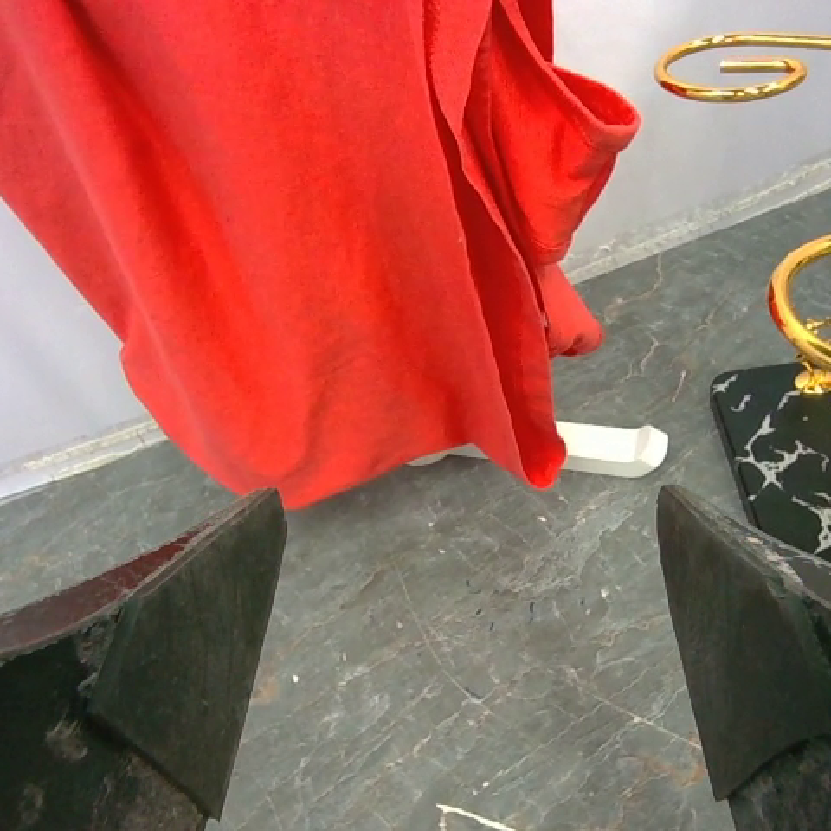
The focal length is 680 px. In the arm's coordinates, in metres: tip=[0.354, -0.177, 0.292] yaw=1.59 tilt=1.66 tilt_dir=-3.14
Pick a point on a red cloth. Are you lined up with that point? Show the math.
Red cloth: at (315, 206)
Spot straight below the gripper: (574, 823)
Error right in the picture ≈ -0.073 m
Error up in the picture ≈ 0.182 m
Picture right, in the arm's axes = (cos(yaw), sin(yaw)) = (cos(1.59), sin(1.59)) = (-0.019, 1.000)
Picture up, in the arm's axes = (-sin(yaw), cos(yaw)) = (-1.000, -0.019)
Move = error right × picture right + error up × picture up = -0.073 × (-0.019, 1.000) + 0.182 × (-1.000, -0.019) = (-0.181, -0.076) m
New position = tip + move = (0.354, -0.177) + (-0.181, -0.076) = (0.173, -0.253) m
Length of the move = √((-0.181)² + (-0.076)²) = 0.196 m
Lined up (within 0.02 m)? 0.196 ≥ 0.02, so no
